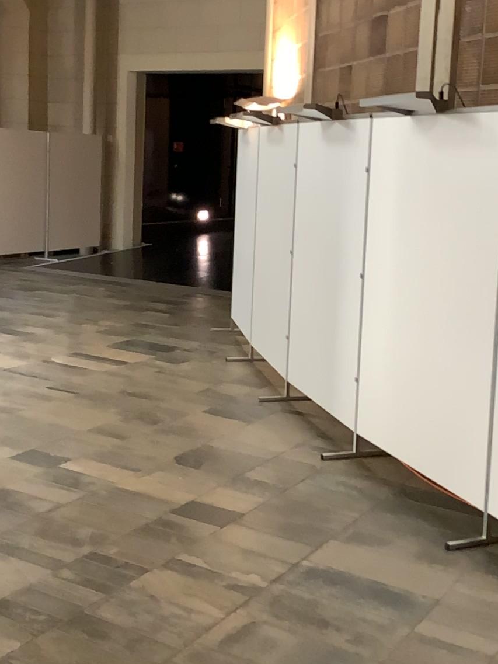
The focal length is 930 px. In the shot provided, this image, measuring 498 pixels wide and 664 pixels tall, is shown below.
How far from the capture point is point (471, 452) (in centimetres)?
435

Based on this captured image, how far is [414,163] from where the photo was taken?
15.3 ft

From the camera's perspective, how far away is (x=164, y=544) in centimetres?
408

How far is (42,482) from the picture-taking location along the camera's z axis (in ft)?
15.4

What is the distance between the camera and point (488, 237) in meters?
4.09

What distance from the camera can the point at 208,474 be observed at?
16.2ft

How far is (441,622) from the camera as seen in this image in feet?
11.5

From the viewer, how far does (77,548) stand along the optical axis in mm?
3996

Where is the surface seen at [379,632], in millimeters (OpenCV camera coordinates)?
(468, 1067, 3434)

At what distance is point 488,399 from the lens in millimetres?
4189

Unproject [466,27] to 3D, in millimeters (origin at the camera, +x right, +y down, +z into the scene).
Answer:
(1111, -1548, 4608)
